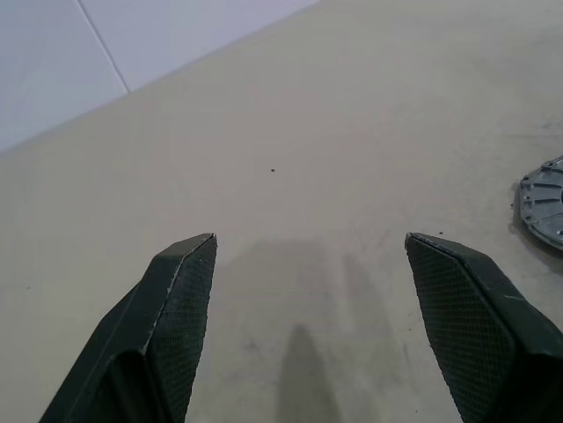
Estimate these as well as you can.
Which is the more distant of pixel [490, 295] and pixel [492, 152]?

pixel [492, 152]

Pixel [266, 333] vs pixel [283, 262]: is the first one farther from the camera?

nope

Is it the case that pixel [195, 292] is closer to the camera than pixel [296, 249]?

yep

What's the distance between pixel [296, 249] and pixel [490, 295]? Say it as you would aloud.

fifteen centimetres

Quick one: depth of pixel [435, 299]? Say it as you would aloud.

nine centimetres

